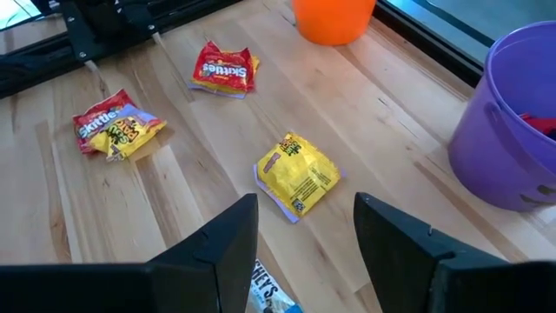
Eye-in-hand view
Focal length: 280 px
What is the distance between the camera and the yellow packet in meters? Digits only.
0.291
